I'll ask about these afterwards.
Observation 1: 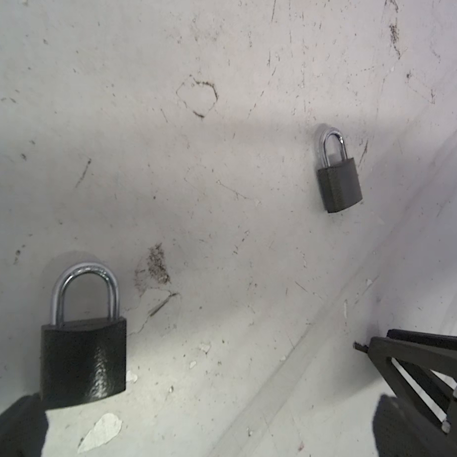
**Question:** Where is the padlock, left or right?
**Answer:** left

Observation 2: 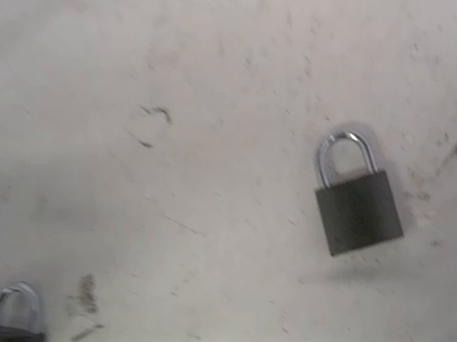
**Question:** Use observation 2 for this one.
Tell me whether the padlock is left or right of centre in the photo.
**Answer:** right

